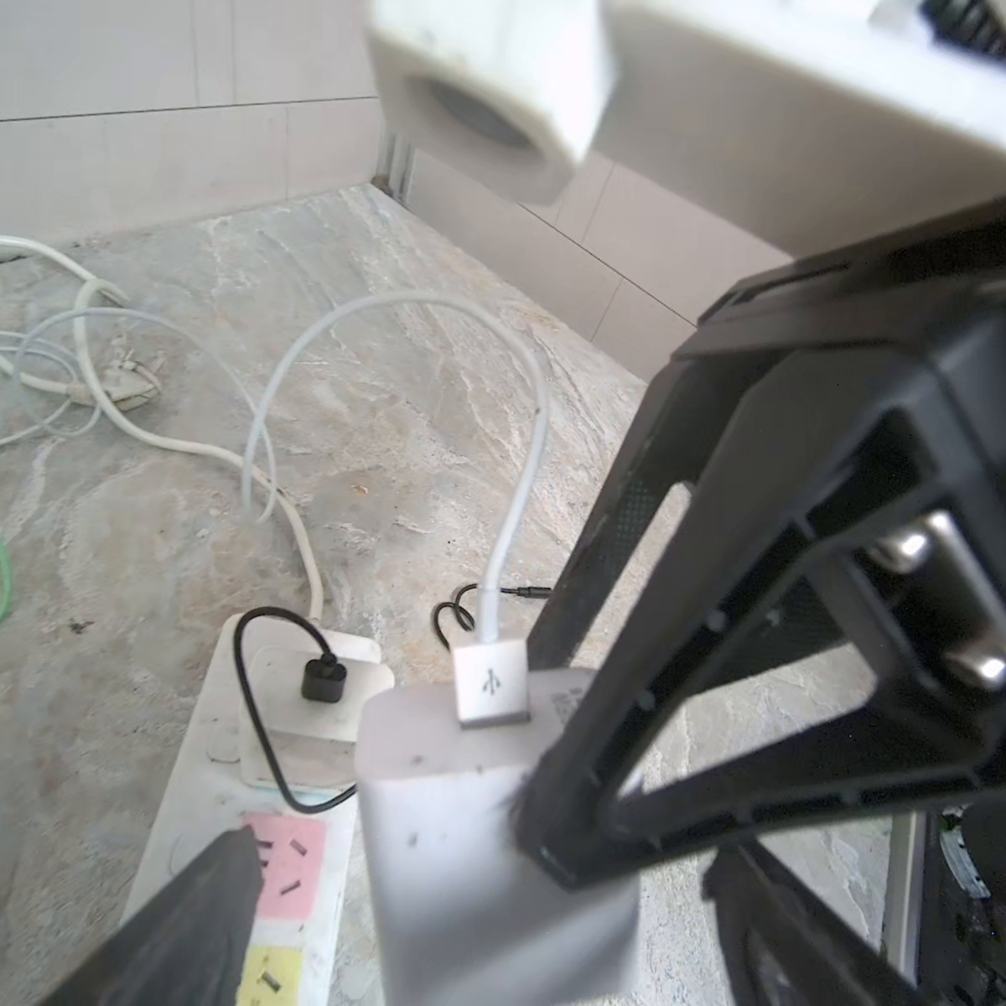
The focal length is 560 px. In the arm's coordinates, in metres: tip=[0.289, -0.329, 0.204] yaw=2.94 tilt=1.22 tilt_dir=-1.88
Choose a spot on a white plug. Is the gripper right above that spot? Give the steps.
White plug: at (490, 665)
Where the gripper would land: (471, 861)
Offset right in the image: about -0.001 m
Offset up in the image: about 0.026 m
Image right, in the arm's axes = (cos(yaw), sin(yaw)) = (cos(2.94), sin(2.94)) = (-0.980, 0.200)
Image up, in the arm's axes = (-sin(yaw), cos(yaw)) = (-0.200, -0.980)
Move = offset right * image right + offset up * image up = -0.001 * (-0.980, 0.200) + 0.026 * (-0.200, -0.980) = (-0.004, -0.026) m
New position = tip + move = (0.289, -0.329) + (-0.004, -0.026) = (0.285, -0.355) m
Length of the move = sqrt((-0.004)^2 + (-0.026)^2) = 0.026 m
Lined up (within 0.02 m)? 0.026 >= 0.02, so no
